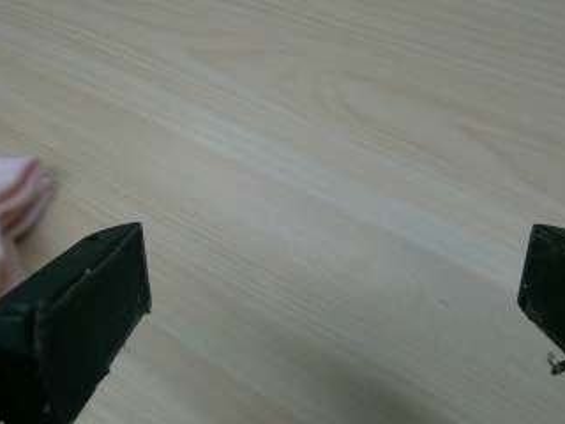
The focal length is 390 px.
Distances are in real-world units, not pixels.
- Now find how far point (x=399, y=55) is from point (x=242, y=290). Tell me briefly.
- As the crow flies, point (x=242, y=290) to point (x=399, y=55) is 15.7 cm.
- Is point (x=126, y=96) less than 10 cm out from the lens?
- No.
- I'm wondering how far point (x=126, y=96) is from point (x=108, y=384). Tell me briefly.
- The distance of point (x=108, y=384) from point (x=126, y=96) is about 14.9 cm.
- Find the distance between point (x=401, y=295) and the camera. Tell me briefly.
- By my estimate, point (x=401, y=295) is 15.0 cm from the camera.
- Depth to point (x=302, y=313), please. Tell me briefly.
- The distance from the camera to point (x=302, y=313) is 15.0 cm.
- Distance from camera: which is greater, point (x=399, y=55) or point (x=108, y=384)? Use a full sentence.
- Between point (x=399, y=55) and point (x=108, y=384), the object deeper in the scene is point (x=399, y=55).
